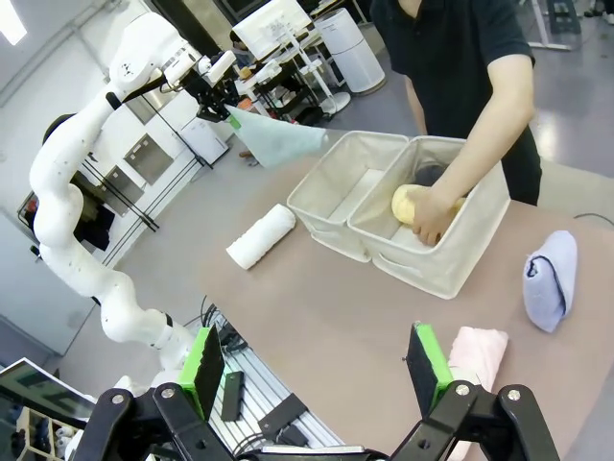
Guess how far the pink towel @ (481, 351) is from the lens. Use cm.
That's 46.5 centimetres.

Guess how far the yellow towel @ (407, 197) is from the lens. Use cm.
That's 70.5 centimetres.

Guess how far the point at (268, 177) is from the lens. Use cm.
That's 316.8 centimetres.

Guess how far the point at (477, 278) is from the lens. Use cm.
That's 61.1 centimetres.

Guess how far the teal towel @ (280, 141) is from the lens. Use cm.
That's 78.0 centimetres.

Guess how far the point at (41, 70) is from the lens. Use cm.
That's 276.0 centimetres.

